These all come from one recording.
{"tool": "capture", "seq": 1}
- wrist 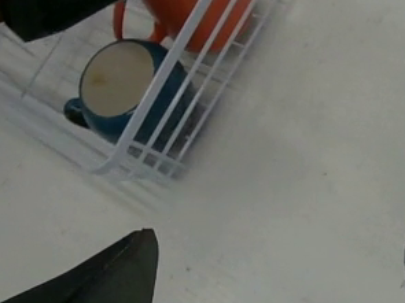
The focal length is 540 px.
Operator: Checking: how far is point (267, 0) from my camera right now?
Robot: 47.6 centimetres.
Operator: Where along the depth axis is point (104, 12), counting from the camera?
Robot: 55.9 centimetres.
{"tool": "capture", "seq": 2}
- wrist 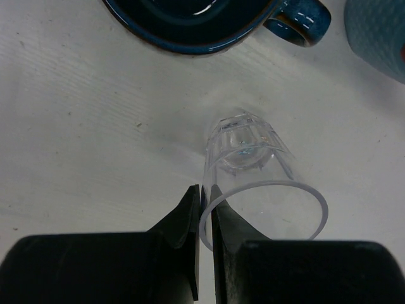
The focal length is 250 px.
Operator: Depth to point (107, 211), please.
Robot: 19.6 centimetres.
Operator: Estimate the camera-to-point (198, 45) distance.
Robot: 9.1 centimetres.
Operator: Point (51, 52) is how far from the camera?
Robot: 13.8 centimetres.
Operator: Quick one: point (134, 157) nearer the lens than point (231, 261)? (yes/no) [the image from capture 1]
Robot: No.
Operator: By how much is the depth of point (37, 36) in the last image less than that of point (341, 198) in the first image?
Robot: 26.0 centimetres.
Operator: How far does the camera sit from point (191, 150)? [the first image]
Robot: 46.6 centimetres.
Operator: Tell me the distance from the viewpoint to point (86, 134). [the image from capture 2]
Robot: 16.3 centimetres.
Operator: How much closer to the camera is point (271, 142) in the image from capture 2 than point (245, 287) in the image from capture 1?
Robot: 23.0 centimetres.
